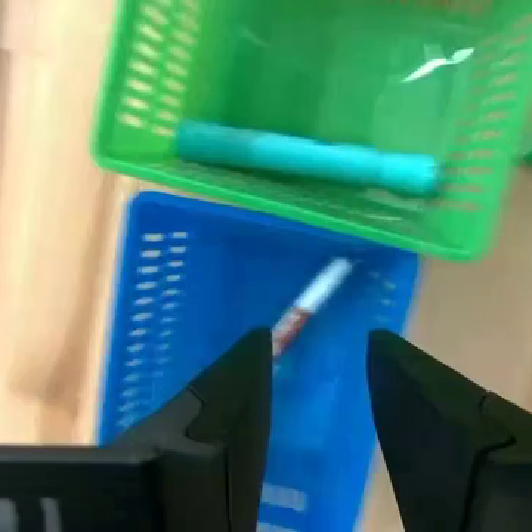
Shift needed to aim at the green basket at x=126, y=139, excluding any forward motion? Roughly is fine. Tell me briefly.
Just 74 millimeters to the left and 39 millimeters up.
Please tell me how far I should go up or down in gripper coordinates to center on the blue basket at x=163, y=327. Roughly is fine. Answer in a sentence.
In the gripper's frame, the vertical correction needed to align with the blue basket at x=163, y=327 is 48 millimeters down.
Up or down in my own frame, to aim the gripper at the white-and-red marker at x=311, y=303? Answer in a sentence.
In the end effector's frame, pointing straight at the white-and-red marker at x=311, y=303 requires the gripper to move down.
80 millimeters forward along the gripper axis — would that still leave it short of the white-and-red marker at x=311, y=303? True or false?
True
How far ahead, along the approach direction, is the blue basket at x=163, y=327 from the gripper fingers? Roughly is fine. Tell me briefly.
110 millimeters or so.
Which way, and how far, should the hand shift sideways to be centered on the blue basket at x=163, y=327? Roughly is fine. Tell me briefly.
Should be 68 millimeters to the left.
